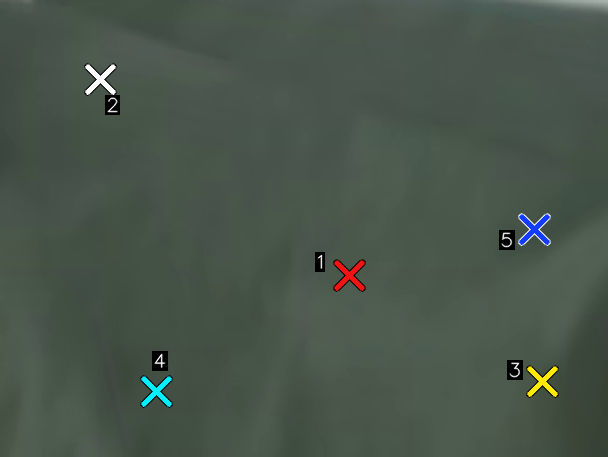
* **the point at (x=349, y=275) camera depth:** 39.4 centimeters
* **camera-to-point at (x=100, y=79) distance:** 53.7 centimeters
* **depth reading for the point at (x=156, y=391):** 40.5 centimeters
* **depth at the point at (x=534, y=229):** 36.6 centimeters
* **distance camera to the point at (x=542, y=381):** 32.8 centimeters
